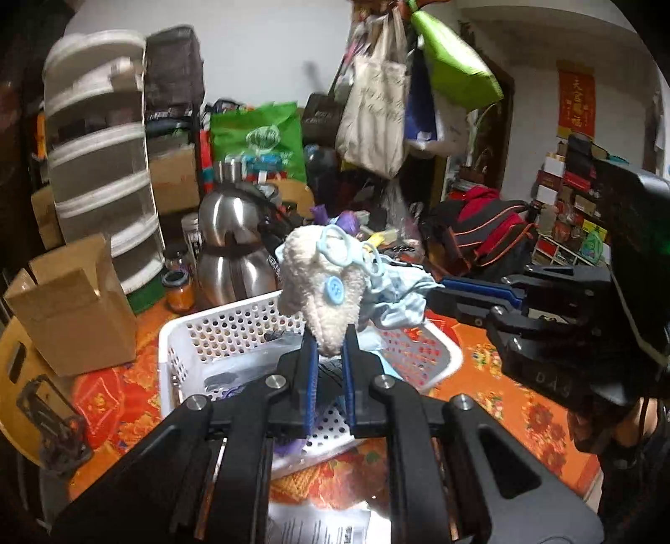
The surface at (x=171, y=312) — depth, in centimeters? 45
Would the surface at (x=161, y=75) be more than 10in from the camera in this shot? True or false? true
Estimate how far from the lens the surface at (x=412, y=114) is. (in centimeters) 66
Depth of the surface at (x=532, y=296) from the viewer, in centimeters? 13
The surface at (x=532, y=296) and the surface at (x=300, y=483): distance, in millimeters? 303
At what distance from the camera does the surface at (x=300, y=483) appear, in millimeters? 219
